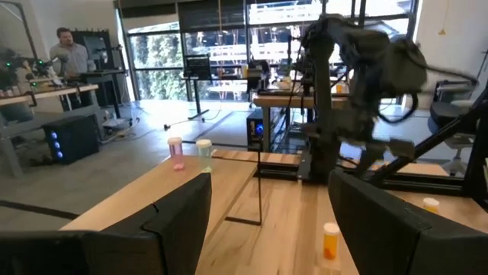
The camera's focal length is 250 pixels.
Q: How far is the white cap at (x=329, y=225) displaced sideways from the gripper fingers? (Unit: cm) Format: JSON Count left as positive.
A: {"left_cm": -14}
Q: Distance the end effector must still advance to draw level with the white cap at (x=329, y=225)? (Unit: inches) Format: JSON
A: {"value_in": 11}
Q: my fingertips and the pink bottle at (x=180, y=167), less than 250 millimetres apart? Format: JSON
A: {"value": false}
